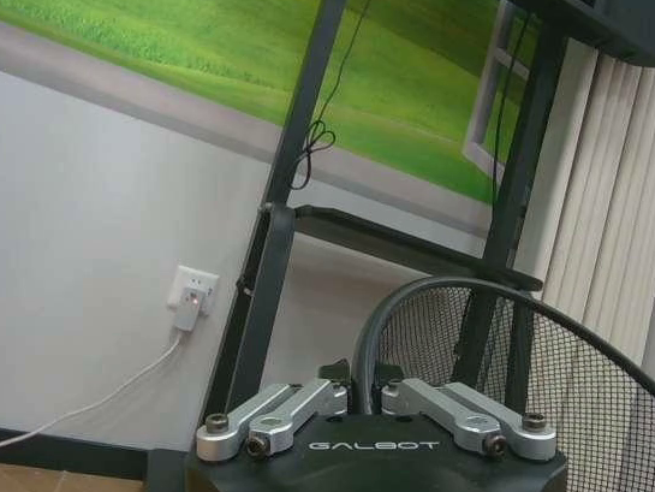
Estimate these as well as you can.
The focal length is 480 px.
**Question:** Tell me if the point at (448,70) is farther away than the point at (210,118).
A) No
B) Yes
**Answer:** B) Yes

**Question:** Does the wall socket at (197,278) lie beyond 60 cm of the camera?
A) No
B) Yes
**Answer:** B) Yes

**Question:** the depth at the point at (115,261)?
A) 44 cm
B) 132 cm
C) 92 cm
D) 64 cm
**Answer:** C) 92 cm

**Question:** The wall socket at (197,278) to the point at (51,327), how far?
A) 28 cm
B) 41 cm
**Answer:** A) 28 cm

**Question:** What's the as-the-crow-flies distance from the point at (210,118) to the point at (138,58)?
A) 9 cm
B) 17 cm
C) 58 cm
D) 31 cm
**Answer:** B) 17 cm

**Question:** What's the range from the camera to the point at (138,58)?
A) 142 cm
B) 216 cm
C) 93 cm
D) 328 cm
**Answer:** C) 93 cm

